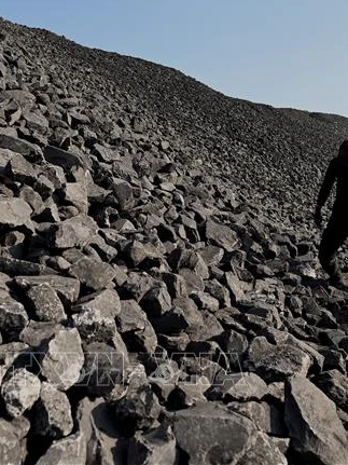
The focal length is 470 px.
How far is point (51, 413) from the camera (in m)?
2.828
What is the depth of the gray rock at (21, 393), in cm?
281.2
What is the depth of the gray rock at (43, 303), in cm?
365.4
